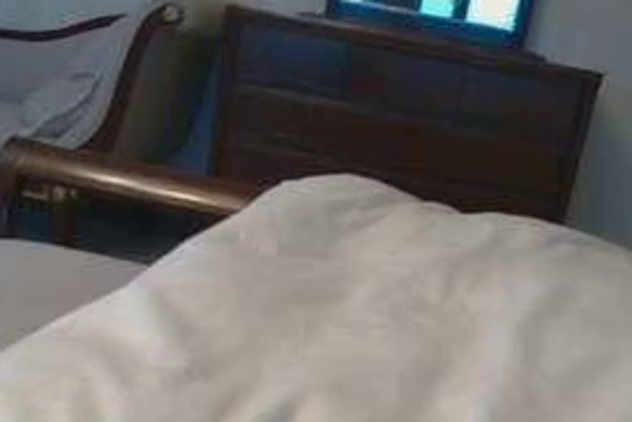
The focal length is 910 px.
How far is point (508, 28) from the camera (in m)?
3.110
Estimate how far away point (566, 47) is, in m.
3.119
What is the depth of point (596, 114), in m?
3.164
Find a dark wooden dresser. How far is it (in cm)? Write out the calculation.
Position in the image: (464, 127)
Opposite edges: (220, 91), (582, 145)
Size in pixels = sqrt((582 - 220)^2 + (145 - 91)^2) = 366 px
Real size ≈ 112.5 cm
Depth = focal length * real size / size in pixels = 910 * 112.5 / 366 = 279.7 cm
